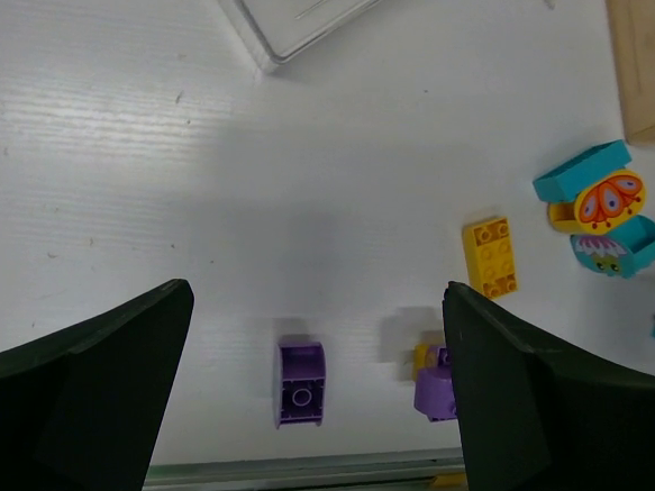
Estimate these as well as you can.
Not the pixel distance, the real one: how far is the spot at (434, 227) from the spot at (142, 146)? 21.9 cm
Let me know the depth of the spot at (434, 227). 34.7 cm
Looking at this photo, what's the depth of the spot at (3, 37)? 25.5 cm
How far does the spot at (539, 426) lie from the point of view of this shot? 7.3 cm
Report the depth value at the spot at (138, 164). 28.7 cm
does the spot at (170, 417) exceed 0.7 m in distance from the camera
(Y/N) N
